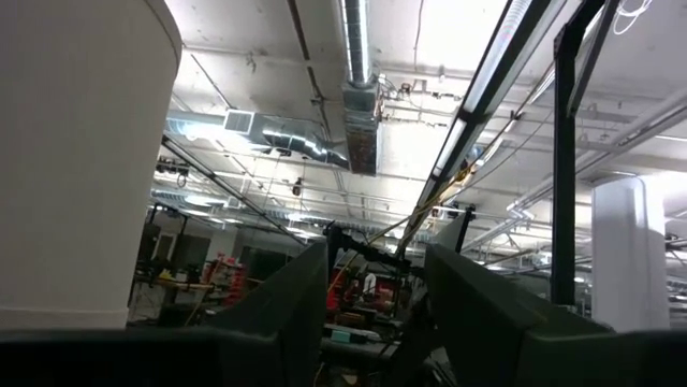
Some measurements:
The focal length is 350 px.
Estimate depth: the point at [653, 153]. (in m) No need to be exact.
about 3.21 m
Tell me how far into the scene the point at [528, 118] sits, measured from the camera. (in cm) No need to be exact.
about 308 cm
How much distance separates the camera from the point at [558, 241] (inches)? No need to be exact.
about 29 in
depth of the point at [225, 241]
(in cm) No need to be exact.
about 533 cm
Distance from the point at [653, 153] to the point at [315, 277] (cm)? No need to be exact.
about 427 cm
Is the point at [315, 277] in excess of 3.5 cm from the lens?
yes
